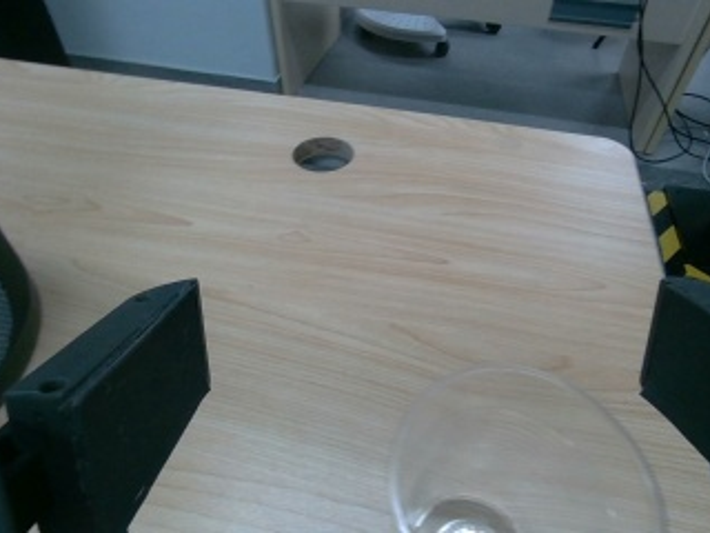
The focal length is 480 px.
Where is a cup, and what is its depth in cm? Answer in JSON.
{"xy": [515, 460], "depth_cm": 22.2}
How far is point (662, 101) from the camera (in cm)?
135.9
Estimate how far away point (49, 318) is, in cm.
27.6
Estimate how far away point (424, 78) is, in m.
1.799
